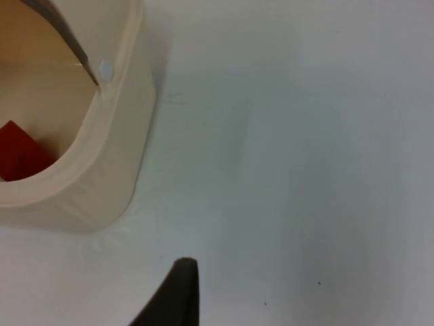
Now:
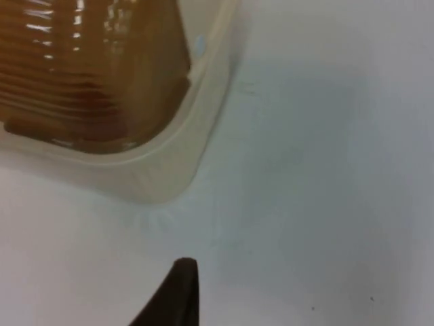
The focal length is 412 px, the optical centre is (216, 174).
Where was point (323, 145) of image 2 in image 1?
[254, 144]
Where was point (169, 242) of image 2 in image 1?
[118, 264]
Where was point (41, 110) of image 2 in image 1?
out of view
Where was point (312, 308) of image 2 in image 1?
[264, 303]
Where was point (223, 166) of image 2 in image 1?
[161, 180]
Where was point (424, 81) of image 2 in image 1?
[339, 67]
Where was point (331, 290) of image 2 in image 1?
[279, 281]
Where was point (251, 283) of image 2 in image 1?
[203, 289]
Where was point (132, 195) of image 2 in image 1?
[71, 224]
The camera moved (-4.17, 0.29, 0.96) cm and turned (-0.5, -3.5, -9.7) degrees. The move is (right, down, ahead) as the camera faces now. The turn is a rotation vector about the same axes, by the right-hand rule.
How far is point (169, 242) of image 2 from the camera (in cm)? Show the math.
Match in image 1: (118, 264)
Lens distortion: small
Corrected for the turn = (118, 264) rotated by (0.5, 3.5, 9.7) degrees = (131, 244)
Shift in x = 131 - 169 = -38 px
Pixels from centre = 131 - 216 = -85 px
Depth = (focal length * move right - pixels from centre * move ahead) / shift = (412 * (-4.17) - (-85) * 0.96) / (-38) = (-1718.04 - (-81.6)) / (-38) = -1636.44 / (-38) = 43.1 cm
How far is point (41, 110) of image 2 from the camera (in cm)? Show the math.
Match in image 1: out of view, so can't triangulate
Estimated depth: about 31.9 cm
